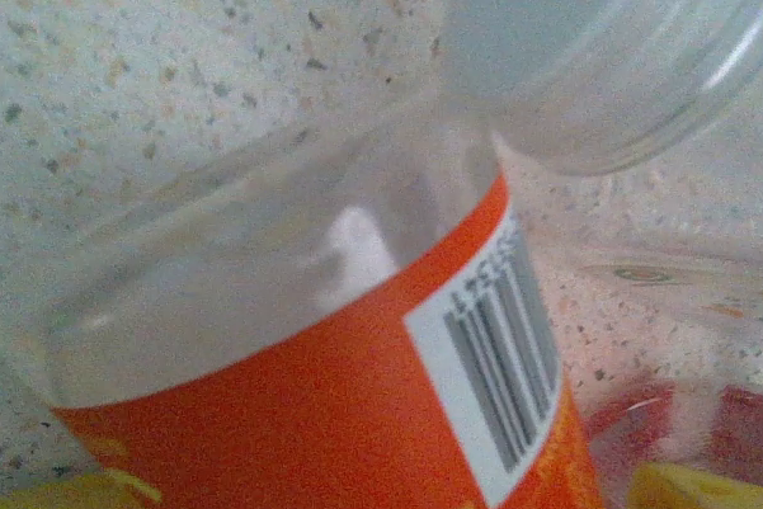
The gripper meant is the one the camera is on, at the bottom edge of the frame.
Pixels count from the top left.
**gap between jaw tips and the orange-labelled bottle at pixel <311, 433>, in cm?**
The orange-labelled bottle at pixel <311, 433> is 5.7 cm away.

